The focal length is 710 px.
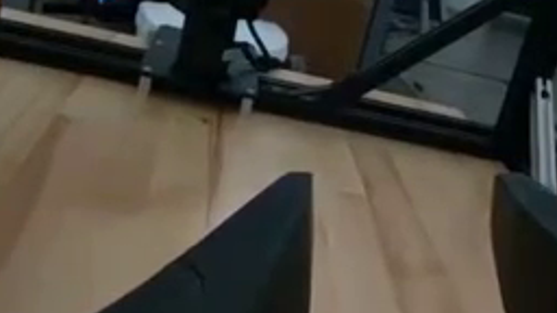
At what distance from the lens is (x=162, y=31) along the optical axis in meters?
0.751

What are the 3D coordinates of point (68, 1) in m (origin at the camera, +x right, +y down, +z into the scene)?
(-0.926, -0.697, 3.180)

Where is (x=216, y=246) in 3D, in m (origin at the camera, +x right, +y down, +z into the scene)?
(-0.007, 0.010, 0.080)

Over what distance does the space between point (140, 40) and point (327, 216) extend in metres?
0.384

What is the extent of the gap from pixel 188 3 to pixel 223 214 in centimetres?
26.5

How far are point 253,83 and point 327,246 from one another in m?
0.284

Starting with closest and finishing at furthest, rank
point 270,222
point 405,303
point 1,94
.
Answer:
point 270,222, point 405,303, point 1,94

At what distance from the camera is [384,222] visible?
591mm

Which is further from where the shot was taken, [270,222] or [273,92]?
[273,92]

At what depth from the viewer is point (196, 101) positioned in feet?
2.476

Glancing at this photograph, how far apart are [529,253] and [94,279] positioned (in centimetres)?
37.2

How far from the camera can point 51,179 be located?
527 millimetres

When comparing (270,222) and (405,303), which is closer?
(270,222)

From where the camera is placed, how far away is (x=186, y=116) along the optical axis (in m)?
0.708

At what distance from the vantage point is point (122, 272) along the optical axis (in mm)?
443

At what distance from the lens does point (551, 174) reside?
741mm

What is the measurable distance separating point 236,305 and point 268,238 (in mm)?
16

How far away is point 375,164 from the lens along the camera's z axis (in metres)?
0.710

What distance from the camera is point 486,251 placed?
589 mm

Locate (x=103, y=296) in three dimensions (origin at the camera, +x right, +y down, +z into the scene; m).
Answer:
(-0.097, 0.078, 0.416)

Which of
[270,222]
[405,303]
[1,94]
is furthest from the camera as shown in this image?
[1,94]

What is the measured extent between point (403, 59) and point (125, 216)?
39.8cm
